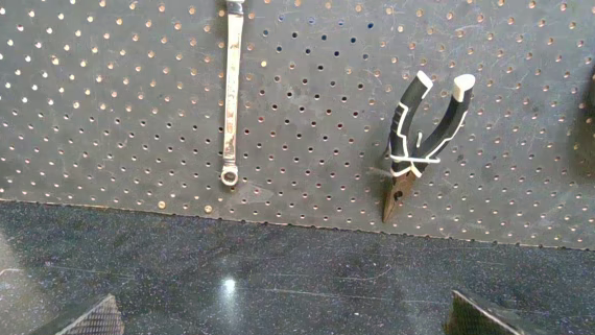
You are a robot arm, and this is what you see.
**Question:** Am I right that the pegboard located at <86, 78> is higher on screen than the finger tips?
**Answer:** Yes.

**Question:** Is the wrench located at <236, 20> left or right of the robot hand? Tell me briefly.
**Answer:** My answer: left.

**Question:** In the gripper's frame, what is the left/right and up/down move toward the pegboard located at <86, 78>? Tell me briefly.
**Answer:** Go 7.8 inches left and 1.0 inches up.

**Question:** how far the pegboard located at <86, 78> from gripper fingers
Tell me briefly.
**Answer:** I estimate 12.7 inches.

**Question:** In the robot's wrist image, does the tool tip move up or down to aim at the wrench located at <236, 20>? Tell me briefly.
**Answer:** Needs to go up.

